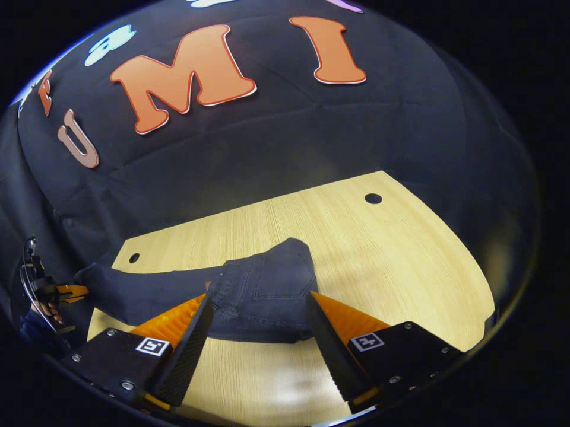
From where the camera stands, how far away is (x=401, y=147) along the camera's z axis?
1.839 feet

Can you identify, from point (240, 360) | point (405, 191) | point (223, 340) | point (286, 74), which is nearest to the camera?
point (240, 360)

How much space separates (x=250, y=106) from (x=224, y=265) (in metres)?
0.454

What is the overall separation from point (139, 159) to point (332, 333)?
25.92 inches

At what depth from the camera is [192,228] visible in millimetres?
619

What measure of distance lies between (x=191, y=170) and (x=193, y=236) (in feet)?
0.815

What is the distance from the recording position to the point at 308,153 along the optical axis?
1.789 ft

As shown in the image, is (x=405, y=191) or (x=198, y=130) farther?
(x=405, y=191)

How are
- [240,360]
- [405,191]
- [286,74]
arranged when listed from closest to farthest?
[240,360] < [286,74] < [405,191]

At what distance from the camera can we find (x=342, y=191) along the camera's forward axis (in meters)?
0.598

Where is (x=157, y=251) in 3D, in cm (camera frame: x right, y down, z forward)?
(-43.9, 15.3, 55.0)

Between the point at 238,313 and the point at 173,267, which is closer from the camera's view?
the point at 238,313

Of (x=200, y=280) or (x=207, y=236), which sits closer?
(x=200, y=280)

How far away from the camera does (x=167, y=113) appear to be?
37.0 centimetres

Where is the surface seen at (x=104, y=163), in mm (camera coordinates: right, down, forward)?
(-609, -207, 417)

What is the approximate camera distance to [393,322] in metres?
0.253

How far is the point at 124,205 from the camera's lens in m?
0.558

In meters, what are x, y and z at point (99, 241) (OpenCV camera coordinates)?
(-0.827, 0.140, 0.553)

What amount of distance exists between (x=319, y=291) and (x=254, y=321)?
0.142 meters

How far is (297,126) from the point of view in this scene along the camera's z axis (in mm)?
474

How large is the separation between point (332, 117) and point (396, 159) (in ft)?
1.037

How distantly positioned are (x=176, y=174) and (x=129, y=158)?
182 millimetres

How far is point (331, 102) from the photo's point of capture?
0.429 metres
